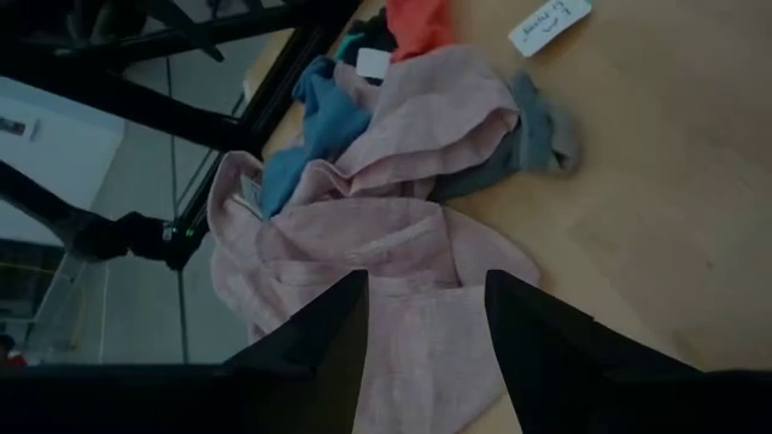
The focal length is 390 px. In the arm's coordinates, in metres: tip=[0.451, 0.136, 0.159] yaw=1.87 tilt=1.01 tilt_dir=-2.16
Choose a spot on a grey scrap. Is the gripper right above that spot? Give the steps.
Grey scrap: pixel (545, 133)
Spot straight below the gripper: (612, 324)
Offset right in the picture ≈ -0.011 m
Offset up in the picture ≈ 0.115 m
Picture right, in the arm's axes = (cos(yaw), sin(yaw)) = (cos(1.87), sin(1.87)) = (-0.295, 0.956)
Picture up, in the arm's axes = (-sin(yaw), cos(yaw)) = (-0.956, -0.295)
Move = offset right × picture right + offset up × picture up = -0.011 × (-0.295, 0.956) + 0.115 × (-0.956, -0.295) = (-0.107, -0.044) m
Goal = tip + move = (0.451, 0.136) + (-0.107, -0.044) = (0.344, 0.092) m
Length of the move = √((-0.107)² + (-0.044)²) = 0.116 m
Lined up (within 0.02 m)? 0.116 ≥ 0.02, so no
